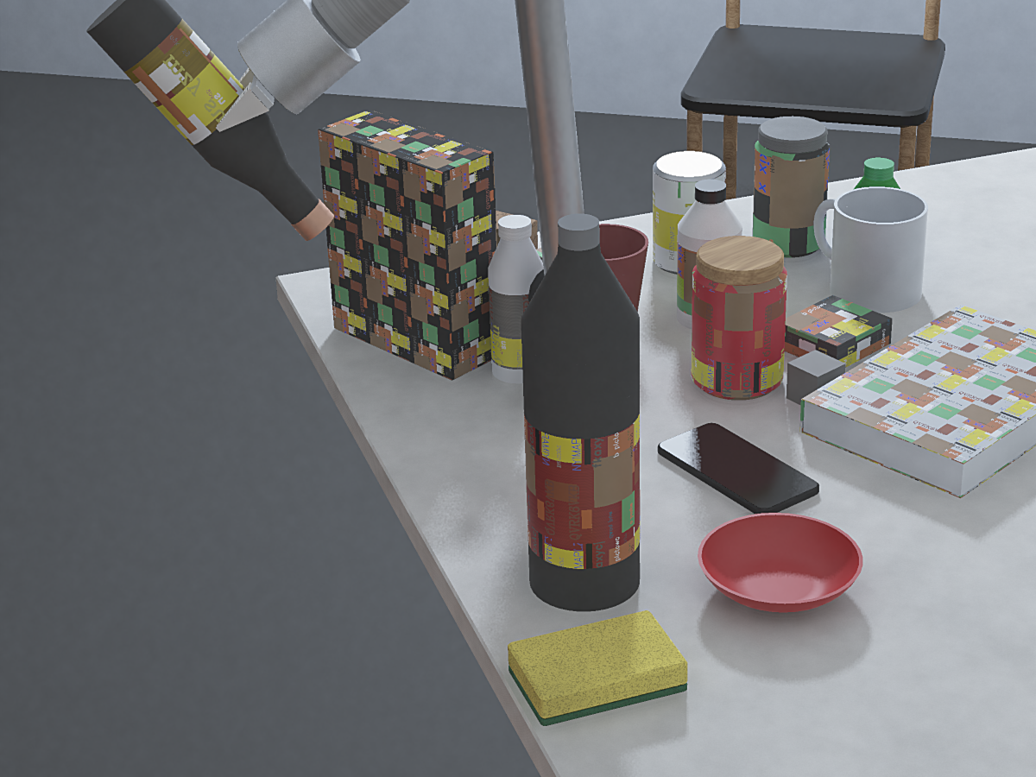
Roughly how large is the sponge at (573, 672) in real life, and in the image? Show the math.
Real span ≈ 11.9 cm
Edge pixels: (518, 686), (675, 647)
Span in the image = sqrt((675 - 518)^2 + (686 - 647)^2) = 162 px
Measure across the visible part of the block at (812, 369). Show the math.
Real span ≈ 4.9 cm
Edge pixels: (786, 389), (830, 357)
Span in the image = sqrt((830 - 786)^2 + (389 - 357)^2) = 54 px
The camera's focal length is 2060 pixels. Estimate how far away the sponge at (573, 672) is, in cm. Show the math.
Distance from the camera = focal length * real span / span in the image = 2060 * 11.9 / 162 = 151.3 cm
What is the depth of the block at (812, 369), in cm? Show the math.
Distance from the camera = focal length * real span / span in the image = 2060 * 4.9 / 54 = 186.9 cm
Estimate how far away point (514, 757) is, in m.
2.784
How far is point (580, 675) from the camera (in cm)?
148.3
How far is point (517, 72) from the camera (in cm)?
488.3
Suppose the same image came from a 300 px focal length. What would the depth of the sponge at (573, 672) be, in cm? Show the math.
Distance from the camera = focal length * real span / span in the image = 300 * 11.9 / 162 = 22.0 cm
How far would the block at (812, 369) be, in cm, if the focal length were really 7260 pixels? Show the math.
Distance from the camera = focal length * real span / span in the image = 7260 * 4.9 / 54 = 658.8 cm
